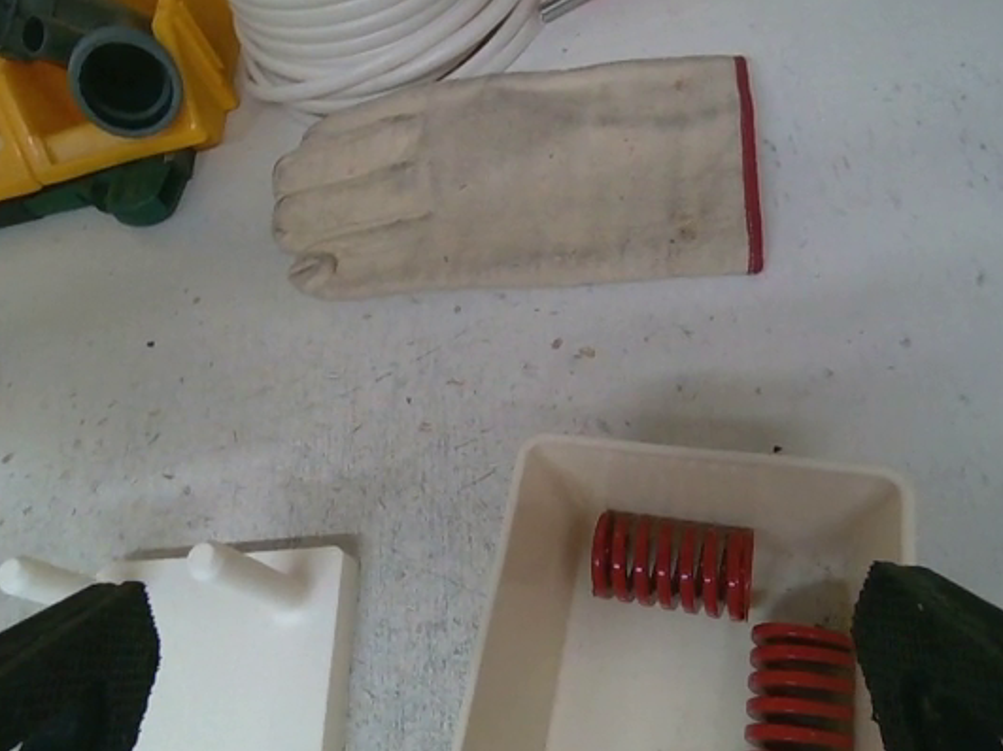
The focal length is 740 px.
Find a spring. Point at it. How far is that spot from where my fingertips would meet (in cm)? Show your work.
Where the fingertips would meet: pixel (490, 612), depth ≈ 9.6 cm
Spring: pixel (646, 559), depth ≈ 24.2 cm
Ahead = object depth - fingertip depth = 24.2 - 9.6 = 14.6 cm
Right of the fingertips ≈ 5.3 cm
Down from the fingertips ≈ 3.3 cm
Straight-line distance = √(ahead² + right² + down²) = √(14.6² + 5.3² + 3.3²) = 15.9 cm
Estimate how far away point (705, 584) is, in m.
0.23
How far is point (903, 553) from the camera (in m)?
0.18
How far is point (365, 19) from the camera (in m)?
0.39
